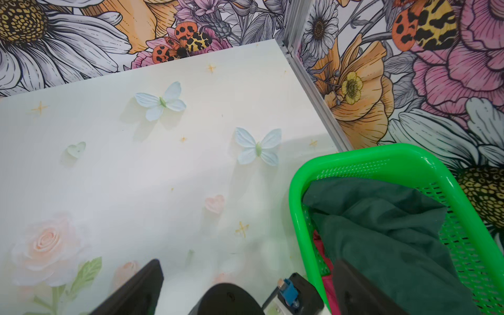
Vertically in the image, from the bright green perforated basket at (401, 164) to the green cloth at (378, 222): up or down?

Down

Would the gripper be described as being to the right of the bright green perforated basket at (401, 164)? Answer yes or no.

No

Would the green cloth at (378, 222) have to shift to the right or to the left to be centred horizontally in the shot?

Left

